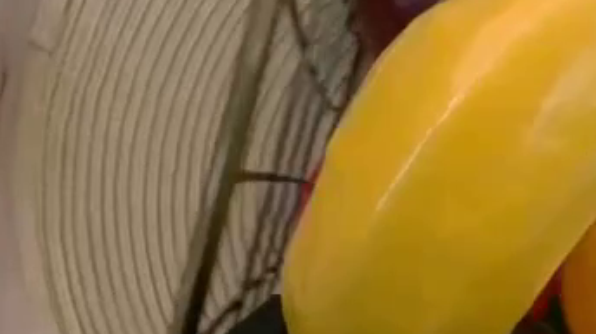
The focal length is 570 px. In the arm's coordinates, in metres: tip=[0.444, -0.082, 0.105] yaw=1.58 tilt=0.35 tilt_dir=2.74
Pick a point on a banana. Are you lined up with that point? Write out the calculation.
Banana: pixel (402, 279)
Spot straight below the gripper: (371, 316)
Offset right in the image ≈ -0.003 m
Offset up in the image ≈ 0.012 m
Image right, in the arm's axes = (cos(yaw), sin(yaw)) = (cos(1.58), sin(1.58)) = (-0.009, 1.000)
Image up, in the arm's axes = (-sin(yaw), cos(yaw)) = (-1.000, -0.009)
Move = offset right × image right + offset up × image up = -0.003 × (-0.009, 1.000) + 0.012 × (-1.000, -0.009) = (-0.012, -0.003) m
Goal = tip + move = (0.444, -0.082) + (-0.012, -0.003) = (0.432, -0.085) m
Distance to move = √((-0.012)² + (-0.003)²) = 0.012 m
Lined up (within 0.02 m)? 0.012 < 0.02, so yes
